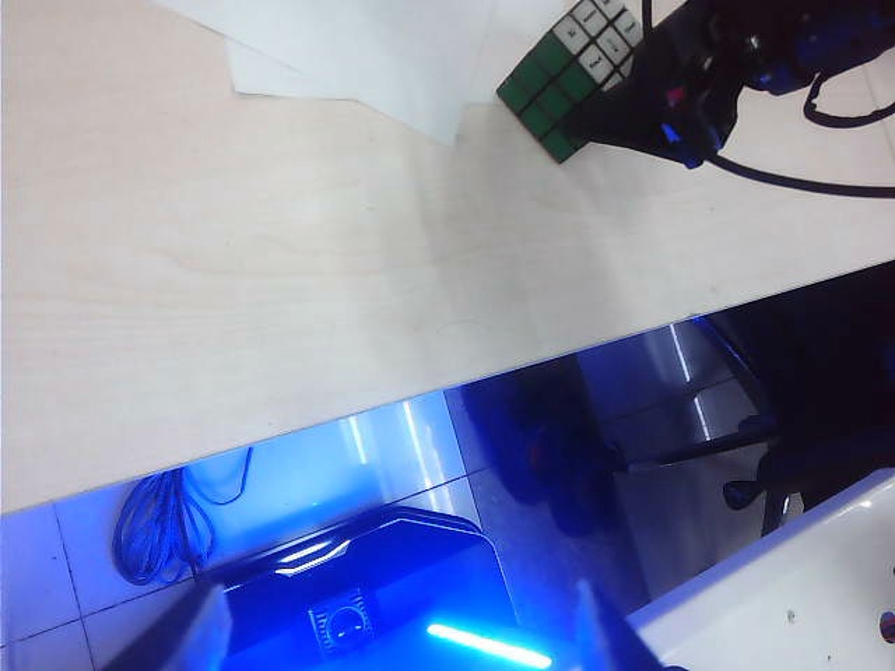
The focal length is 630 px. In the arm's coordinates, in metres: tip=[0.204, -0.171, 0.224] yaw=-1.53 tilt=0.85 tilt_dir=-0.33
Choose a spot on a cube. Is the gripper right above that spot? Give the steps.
Cube: pixel (558, 83)
Going straight down, the gripper lands at: (203, 517)
Error right in the image ≈ 0.127 m
Error up in the image ≈ 0.236 m
Image right, in the arm's axes = (cos(yaw), sin(yaw)) = (cos(-1.53), sin(-1.53)) = (0.041, -0.999)
Image up, in the arm's axes = (-sin(yaw), cos(yaw)) = (0.999, 0.041)
Move = error right × image right + error up × image up = 0.127 × (0.041, -0.999) + 0.236 × (0.999, 0.041) = (0.241, -0.117) m
Goal = tip + move = (0.204, -0.171) + (0.241, -0.117) = (0.445, -0.288) m
Length of the move = √(0.241² + (-0.117)²) = 0.268 m
Lined up (within 0.02 m)? 0.268 ≥ 0.02, so no
